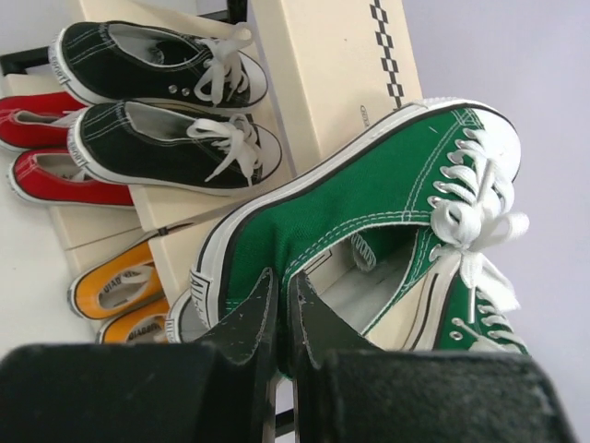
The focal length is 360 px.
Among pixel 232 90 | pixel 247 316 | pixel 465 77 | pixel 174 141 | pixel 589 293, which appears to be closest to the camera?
pixel 247 316

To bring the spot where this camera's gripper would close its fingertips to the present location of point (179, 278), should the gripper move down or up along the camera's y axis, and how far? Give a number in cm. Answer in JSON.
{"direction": "down", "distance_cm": 3.3}

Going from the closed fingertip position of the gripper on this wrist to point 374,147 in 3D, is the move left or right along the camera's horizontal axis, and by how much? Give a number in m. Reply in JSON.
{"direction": "right", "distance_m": 0.044}

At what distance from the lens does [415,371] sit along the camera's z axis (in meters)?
0.032

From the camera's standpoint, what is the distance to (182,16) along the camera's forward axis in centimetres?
40.7

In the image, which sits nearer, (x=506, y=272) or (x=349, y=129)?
(x=349, y=129)

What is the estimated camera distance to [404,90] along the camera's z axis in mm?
366

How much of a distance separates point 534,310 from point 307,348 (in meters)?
0.475

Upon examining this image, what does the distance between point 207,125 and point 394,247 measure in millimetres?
201

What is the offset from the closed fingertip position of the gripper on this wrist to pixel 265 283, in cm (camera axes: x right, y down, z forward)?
(-0.6, -0.1, -3.1)

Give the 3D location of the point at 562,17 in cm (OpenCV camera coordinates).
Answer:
(29.2, -22.6, 39.1)

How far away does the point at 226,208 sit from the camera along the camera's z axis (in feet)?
1.396

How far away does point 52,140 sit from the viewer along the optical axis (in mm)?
421

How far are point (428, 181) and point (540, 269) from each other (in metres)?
0.352

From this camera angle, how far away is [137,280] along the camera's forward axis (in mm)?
475

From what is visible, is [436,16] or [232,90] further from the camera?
[436,16]

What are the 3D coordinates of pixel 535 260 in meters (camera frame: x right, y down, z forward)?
(0.289, 0.043, 0.431)

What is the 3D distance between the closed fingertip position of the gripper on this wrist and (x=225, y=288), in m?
0.026

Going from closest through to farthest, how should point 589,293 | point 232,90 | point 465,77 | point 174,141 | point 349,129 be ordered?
point 349,129, point 174,141, point 232,90, point 589,293, point 465,77

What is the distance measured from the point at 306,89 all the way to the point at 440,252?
12.5 centimetres

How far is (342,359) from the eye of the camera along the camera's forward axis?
0.108ft

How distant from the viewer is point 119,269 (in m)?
0.462

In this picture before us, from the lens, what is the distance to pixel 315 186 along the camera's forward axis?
0.531ft

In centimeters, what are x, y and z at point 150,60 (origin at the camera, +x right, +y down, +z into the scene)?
(-11.7, -13.3, 29.1)

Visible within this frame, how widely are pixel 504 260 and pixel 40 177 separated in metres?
0.557

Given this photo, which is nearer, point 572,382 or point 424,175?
point 424,175

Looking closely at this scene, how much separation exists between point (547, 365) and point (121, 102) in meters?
0.535
